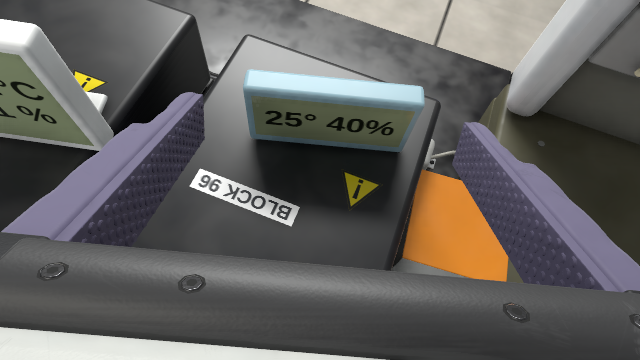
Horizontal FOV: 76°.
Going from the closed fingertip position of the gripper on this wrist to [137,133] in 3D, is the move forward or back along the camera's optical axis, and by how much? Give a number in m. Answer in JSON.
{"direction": "back", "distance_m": 0.058}

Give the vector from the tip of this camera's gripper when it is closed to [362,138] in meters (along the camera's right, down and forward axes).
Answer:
(0.021, -0.002, 0.059)

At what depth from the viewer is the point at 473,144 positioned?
0.189 meters

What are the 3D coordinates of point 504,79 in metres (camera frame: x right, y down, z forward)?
(0.266, -0.145, 0.589)

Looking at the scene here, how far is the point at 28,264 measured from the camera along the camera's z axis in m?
0.072

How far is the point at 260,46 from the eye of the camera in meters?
0.314

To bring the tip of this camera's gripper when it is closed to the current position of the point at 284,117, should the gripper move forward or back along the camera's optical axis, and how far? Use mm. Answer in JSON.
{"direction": "forward", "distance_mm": 44}

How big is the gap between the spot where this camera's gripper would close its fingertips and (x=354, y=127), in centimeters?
5.1

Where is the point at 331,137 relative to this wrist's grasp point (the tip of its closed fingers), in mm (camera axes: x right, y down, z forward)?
(1, -3, 61)

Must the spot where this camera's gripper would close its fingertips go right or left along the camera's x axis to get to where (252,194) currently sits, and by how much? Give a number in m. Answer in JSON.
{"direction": "left", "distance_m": 0.049}

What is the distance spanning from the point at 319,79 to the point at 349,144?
5.6cm

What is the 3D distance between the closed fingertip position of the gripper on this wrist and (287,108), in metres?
0.047

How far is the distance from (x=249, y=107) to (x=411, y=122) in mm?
98

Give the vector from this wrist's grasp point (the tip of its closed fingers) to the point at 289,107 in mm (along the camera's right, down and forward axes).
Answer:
(-24, -18, 34)

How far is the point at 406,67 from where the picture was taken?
585mm

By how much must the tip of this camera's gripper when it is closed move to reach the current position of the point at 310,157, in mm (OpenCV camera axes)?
(-13, 10, 69)

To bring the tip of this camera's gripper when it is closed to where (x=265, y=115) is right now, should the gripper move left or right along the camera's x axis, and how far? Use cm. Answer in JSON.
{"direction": "left", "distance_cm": 4.0}

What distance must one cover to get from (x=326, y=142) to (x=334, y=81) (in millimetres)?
50

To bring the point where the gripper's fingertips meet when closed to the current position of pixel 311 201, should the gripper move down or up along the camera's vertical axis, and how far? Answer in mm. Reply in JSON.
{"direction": "down", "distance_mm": 39}

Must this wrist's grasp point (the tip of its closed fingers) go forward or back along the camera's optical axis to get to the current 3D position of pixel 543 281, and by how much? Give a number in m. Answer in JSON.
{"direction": "back", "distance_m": 0.081}
